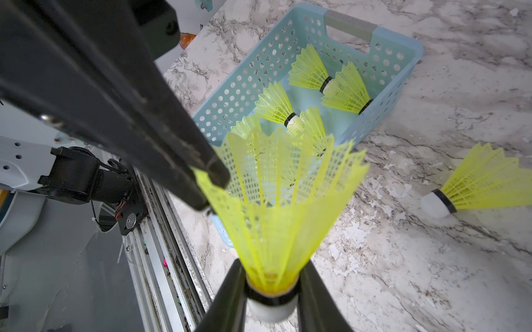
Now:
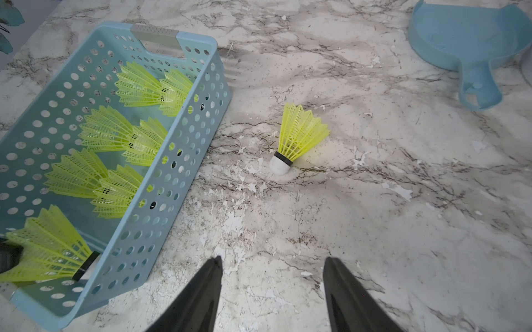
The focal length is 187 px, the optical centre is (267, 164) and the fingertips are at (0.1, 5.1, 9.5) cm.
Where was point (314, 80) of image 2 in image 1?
[529, 116]
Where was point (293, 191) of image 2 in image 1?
[439, 240]
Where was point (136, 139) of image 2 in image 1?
[292, 118]
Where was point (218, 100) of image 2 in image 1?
[386, 107]
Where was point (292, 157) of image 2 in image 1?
[457, 203]
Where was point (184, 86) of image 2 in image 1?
[355, 82]
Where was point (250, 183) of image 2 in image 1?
[387, 204]
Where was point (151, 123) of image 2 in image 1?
[314, 111]
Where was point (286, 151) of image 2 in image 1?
[452, 193]
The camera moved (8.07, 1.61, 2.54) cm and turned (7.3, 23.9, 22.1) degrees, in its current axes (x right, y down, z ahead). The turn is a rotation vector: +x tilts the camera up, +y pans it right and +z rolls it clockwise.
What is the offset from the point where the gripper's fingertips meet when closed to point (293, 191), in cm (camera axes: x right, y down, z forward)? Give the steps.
Match in image 1: (439, 240)
Lens distortion: small
Without the rotation = (439, 240) rotated by (-7.3, -23.9, -22.1) degrees = (350, 202)
Parallax in x = 350 − 293 = 57 px
Pixels from centre = 350 − 267 = 83 px
Depth = (focal length × move right − pixels from centre × move ahead) ÷ parallax = (187 × 8.07 − 83 × 2.54) ÷ 57 = (1509.09 − 210.82) ÷ 57 = 1298.27 ÷ 57 = 22.8 cm
Right of the camera ≈ 3.3 cm
Down from the camera ≈ 3.0 cm
Offset = (right, down, depth) − fingertips = (3.3, 3.0, 22.8) − (0.1, 5.1, 9.5) = (3.2, -2.1, 13.3) cm
Between the fingers? no
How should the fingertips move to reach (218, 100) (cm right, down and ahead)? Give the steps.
Match in image 1: (386, 107)
Lens distortion: small
Without the rotation = (386, 107) rotated by (-7.3, -23.9, -22.1) degrees = (274, 117)
Parallax in x = 274 − 218 = 56 px
Pixels from centre = 274 − 267 = 7 px
Depth = (focal length × move right − pixels from centre × move ahead) ÷ parallax = (187 × 8.07 − 7 × 2.54) ÷ 56 = (1509.09 − 17.78) ÷ 56 = 1491.31 ÷ 56 = 26.6 cm
Right of the camera ≈ -7.0 cm
Down from the camera ≈ -8.5 cm
Offset = (right, down, depth) − fingertips = (-7.0, -8.5, 26.6) − (0.1, 5.1, 9.5) = (-7.1, -13.6, 17.1) cm
Between the fingers? no
